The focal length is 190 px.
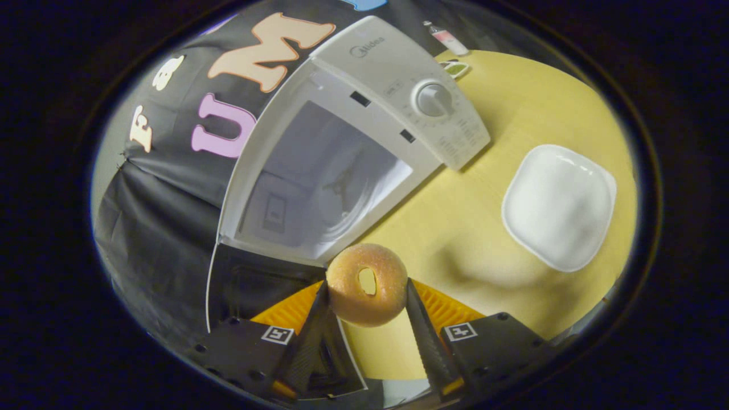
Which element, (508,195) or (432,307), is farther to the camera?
(508,195)

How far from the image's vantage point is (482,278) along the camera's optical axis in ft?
0.537

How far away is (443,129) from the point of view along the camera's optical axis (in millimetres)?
167

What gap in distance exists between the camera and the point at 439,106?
0.445ft

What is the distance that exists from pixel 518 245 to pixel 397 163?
8.52 inches

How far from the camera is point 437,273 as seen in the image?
210 mm

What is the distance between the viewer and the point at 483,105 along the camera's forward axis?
22.2 cm

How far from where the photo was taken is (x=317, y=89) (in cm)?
13.4

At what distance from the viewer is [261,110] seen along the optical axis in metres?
0.445

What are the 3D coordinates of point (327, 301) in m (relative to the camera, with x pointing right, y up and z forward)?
(-0.029, -0.080, 0.122)

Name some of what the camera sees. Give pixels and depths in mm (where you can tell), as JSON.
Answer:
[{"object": "seasoning dish", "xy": [456, 68]}, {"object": "sugared donut", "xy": [345, 279], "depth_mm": 126}, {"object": "white square plate", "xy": [558, 205]}, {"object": "yellow table", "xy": [484, 228], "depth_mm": 185}, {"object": "white microwave", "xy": [364, 74], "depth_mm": 110}, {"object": "small bottle", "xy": [447, 39]}]

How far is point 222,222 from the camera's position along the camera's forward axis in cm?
23.1

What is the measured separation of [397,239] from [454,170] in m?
0.146

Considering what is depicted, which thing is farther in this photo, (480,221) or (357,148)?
(357,148)

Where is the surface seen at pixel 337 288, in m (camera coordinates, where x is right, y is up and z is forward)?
(-0.021, -0.067, 0.123)

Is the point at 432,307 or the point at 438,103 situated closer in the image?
the point at 432,307

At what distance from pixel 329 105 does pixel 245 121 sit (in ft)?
1.735

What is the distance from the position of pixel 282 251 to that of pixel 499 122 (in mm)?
463
